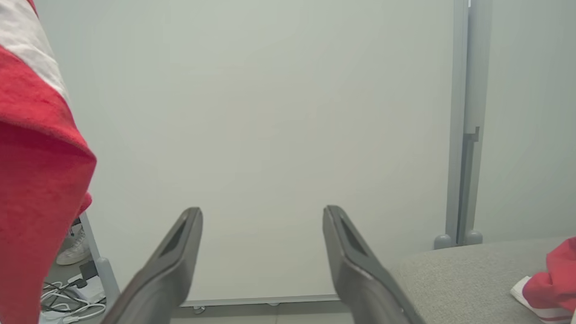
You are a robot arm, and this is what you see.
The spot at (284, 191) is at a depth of 74.3 cm.
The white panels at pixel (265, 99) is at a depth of 67.4 cm.
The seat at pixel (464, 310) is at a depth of 35.6 cm.
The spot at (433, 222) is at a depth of 76.1 cm.
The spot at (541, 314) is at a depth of 31.2 cm.
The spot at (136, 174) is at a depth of 72.7 cm.
